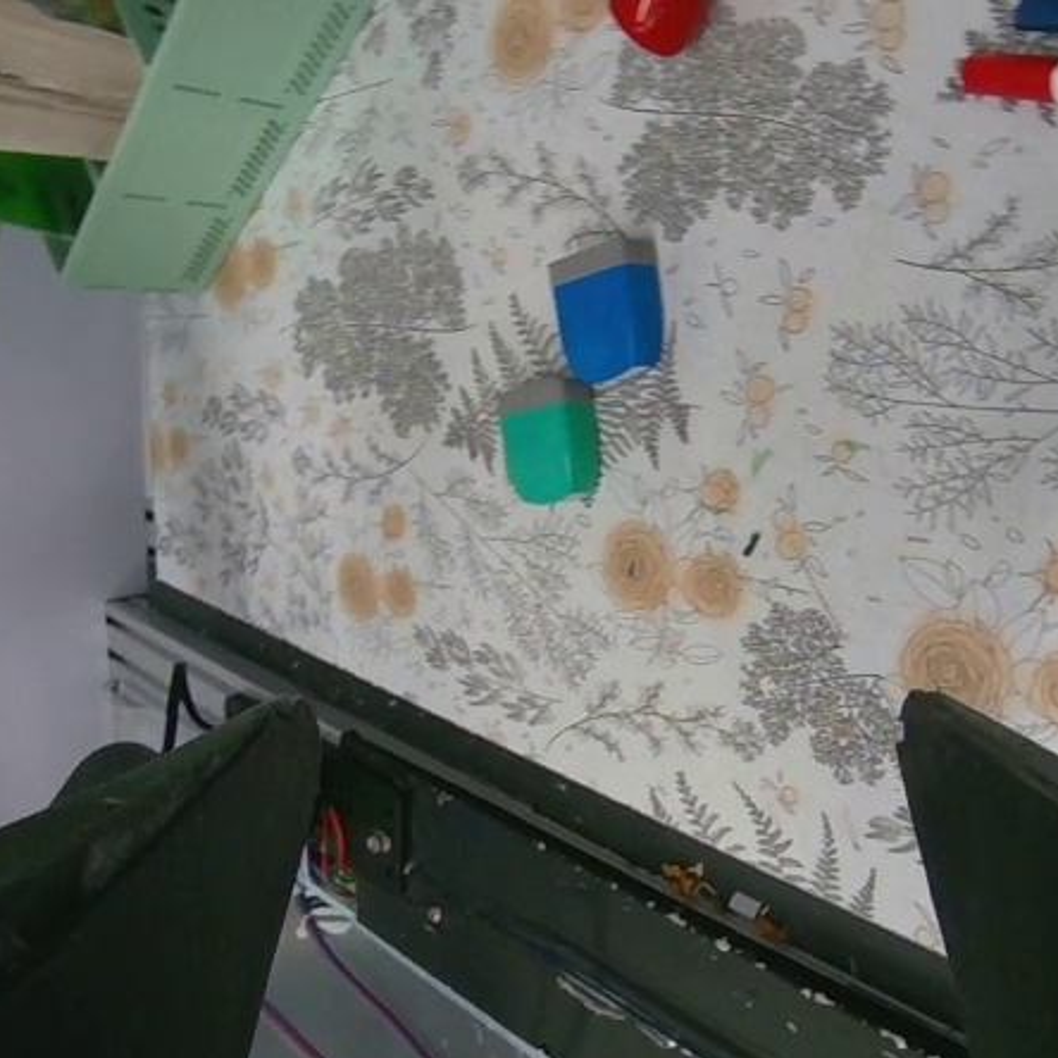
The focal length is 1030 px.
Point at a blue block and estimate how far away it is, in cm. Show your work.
Position in the image: (606, 279)
Edges: (598, 244), (622, 375)
Apparent size = sqrt((622 - 598)**2 + (375 - 244)**2) = 133 px
True size ~ 5.3 cm
Depth = focal length * true size / apparent size = 1030 * 5.3 / 133 = 41.0 cm
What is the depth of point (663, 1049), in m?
0.484
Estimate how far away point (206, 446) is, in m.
0.694
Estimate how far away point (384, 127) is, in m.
0.520
